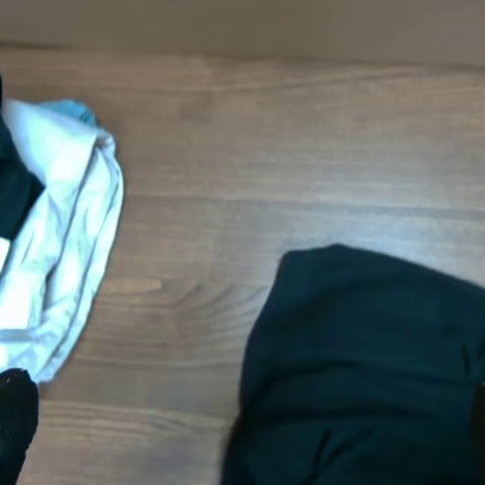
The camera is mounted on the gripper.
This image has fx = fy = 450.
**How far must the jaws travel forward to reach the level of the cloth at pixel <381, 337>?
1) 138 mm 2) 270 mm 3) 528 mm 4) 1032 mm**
2) 270 mm

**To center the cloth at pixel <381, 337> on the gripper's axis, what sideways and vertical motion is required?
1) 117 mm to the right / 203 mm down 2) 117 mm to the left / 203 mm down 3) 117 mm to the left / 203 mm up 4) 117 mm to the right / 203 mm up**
1) 117 mm to the right / 203 mm down

